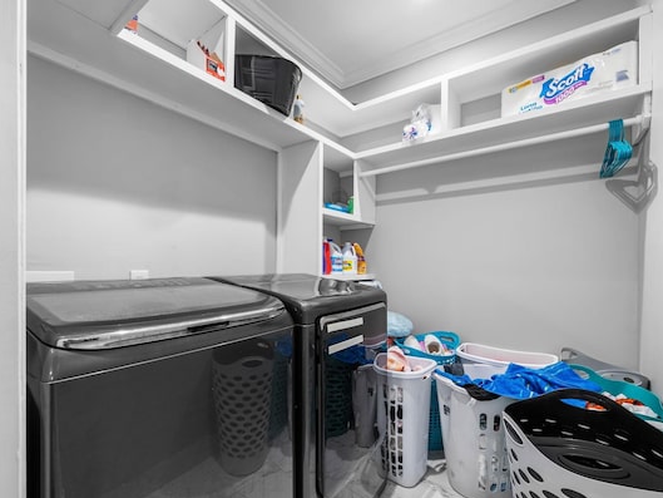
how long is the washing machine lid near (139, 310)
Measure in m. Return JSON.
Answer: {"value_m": 0.61}
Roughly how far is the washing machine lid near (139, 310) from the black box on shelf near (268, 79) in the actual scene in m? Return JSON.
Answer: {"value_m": 1.17}
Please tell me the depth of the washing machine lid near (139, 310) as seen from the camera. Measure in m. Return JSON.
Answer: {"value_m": 0.85}
